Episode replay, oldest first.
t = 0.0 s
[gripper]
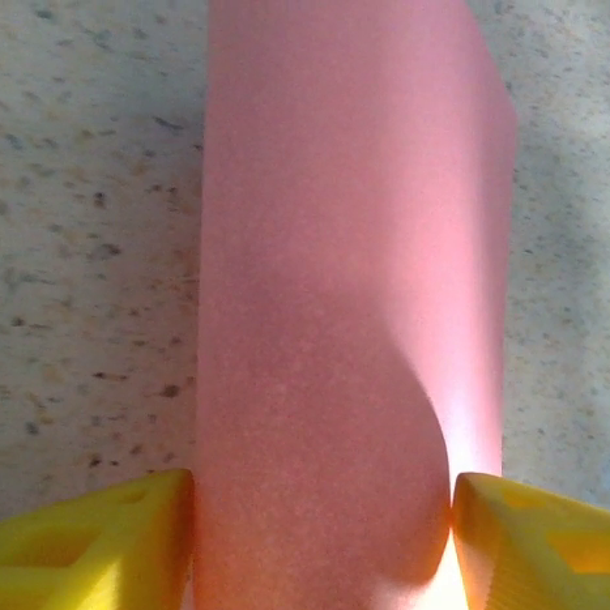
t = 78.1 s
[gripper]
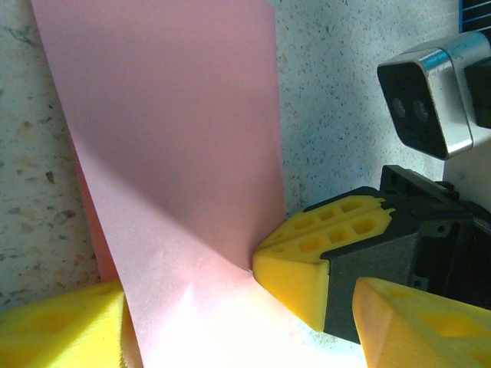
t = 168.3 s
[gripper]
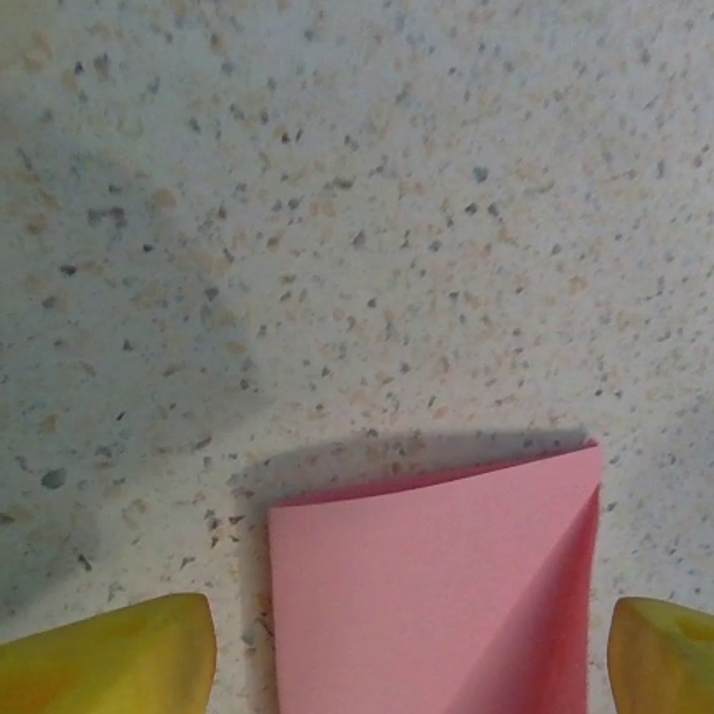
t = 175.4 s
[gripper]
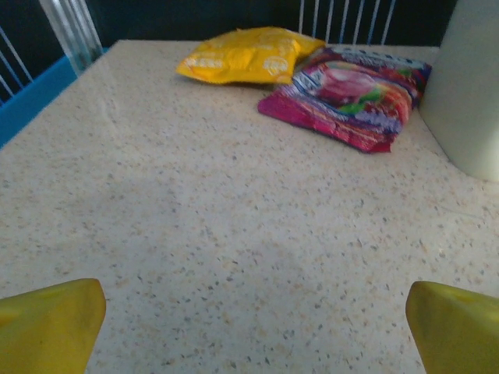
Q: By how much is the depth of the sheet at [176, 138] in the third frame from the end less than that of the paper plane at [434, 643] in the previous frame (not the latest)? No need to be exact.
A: 3 cm.
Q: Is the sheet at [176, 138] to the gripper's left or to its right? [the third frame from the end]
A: Left.
